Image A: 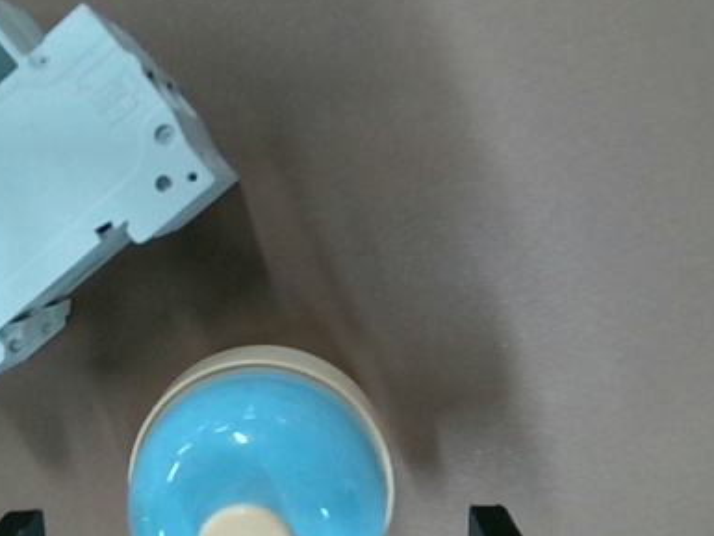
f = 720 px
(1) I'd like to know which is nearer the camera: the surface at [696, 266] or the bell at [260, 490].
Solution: The bell at [260, 490]
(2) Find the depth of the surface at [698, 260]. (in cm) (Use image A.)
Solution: 17.8 cm
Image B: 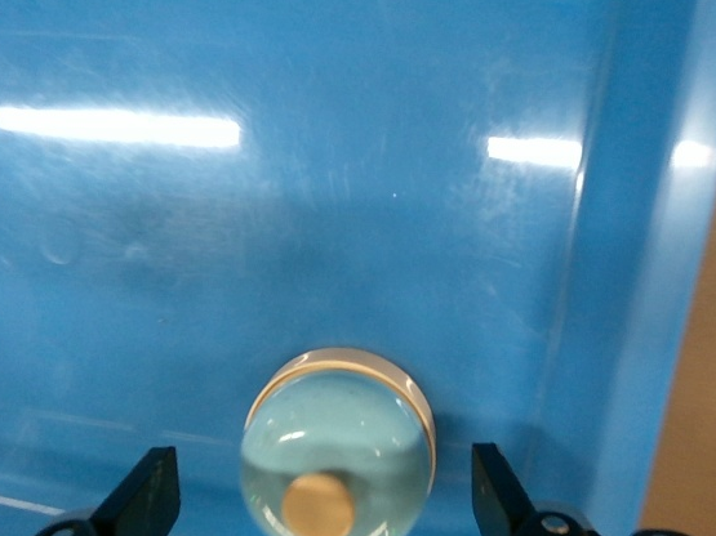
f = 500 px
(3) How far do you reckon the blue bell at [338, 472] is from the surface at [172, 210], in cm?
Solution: 10.2 cm
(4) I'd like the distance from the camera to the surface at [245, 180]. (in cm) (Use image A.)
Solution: 17.2 cm
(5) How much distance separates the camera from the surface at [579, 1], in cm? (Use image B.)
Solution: 14.5 cm
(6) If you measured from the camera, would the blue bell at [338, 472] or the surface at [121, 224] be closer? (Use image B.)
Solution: The blue bell at [338, 472]
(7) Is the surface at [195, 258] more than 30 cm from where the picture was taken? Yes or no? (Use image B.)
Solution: No
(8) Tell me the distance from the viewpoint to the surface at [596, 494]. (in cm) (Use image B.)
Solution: 13.6 cm
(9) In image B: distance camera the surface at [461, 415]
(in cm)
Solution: 16.8 cm
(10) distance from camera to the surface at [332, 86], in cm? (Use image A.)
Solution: 17.0 cm
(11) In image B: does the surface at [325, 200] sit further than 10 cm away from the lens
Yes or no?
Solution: Yes
